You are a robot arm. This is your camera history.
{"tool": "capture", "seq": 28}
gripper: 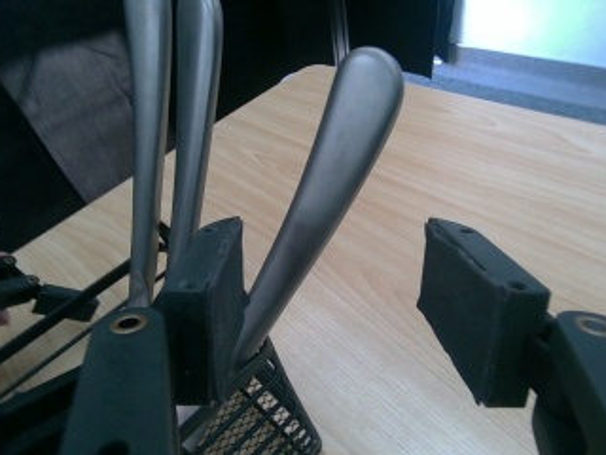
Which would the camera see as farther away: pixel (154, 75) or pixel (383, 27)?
pixel (383, 27)

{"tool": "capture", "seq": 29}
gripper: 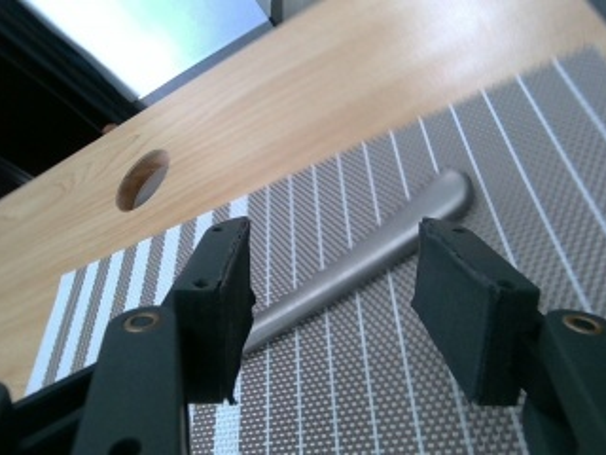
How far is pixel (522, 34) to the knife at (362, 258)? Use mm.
113 mm

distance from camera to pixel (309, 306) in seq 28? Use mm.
300 mm

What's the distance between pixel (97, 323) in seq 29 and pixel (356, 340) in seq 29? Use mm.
153 mm

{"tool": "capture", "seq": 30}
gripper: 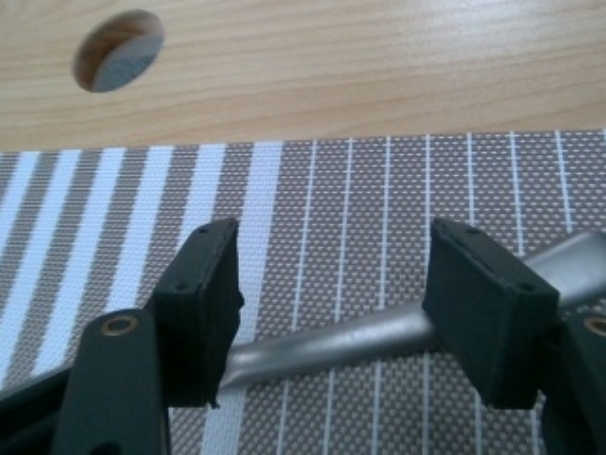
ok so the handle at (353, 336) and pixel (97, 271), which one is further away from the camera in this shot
pixel (97, 271)

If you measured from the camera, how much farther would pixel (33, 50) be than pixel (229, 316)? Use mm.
119 mm

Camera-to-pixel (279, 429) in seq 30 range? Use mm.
113 mm

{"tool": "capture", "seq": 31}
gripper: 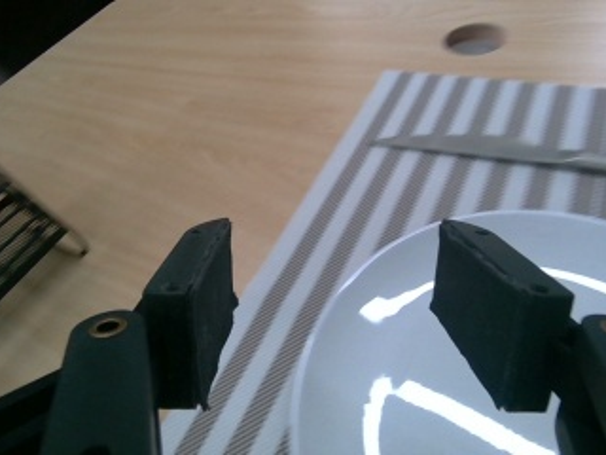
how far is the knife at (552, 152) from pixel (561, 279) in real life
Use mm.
89 mm

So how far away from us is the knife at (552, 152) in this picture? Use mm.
249 mm

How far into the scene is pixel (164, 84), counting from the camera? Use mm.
424 mm

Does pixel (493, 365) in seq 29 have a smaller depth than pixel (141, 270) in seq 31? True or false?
true

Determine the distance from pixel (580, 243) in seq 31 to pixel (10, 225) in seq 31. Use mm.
404 mm

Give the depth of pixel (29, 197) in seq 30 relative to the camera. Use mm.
171 mm

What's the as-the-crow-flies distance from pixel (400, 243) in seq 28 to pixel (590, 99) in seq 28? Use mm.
1530 mm

